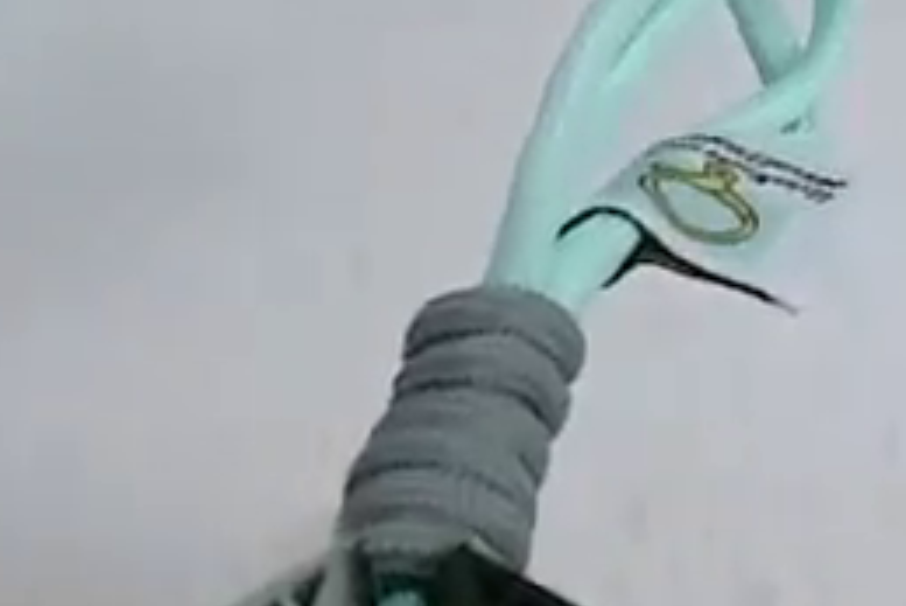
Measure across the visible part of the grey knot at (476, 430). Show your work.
Actual size ≈ 1.5 cm
Edges: (389, 406), (547, 451)
Apparent size = √((547 - 389)² + (451 - 406)²) = 164 px
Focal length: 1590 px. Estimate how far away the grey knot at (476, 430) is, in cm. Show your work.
Depth = focal length · actual size / apparent size = 1590 · 1.5 / 164 = 14.5 cm
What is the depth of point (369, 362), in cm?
33.3
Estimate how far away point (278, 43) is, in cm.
35.0
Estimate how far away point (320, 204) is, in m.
0.342
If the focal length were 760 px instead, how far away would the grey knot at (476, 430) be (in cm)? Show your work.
Depth = focal length · actual size / apparent size = 760 · 1.5 / 164 = 7.0 cm
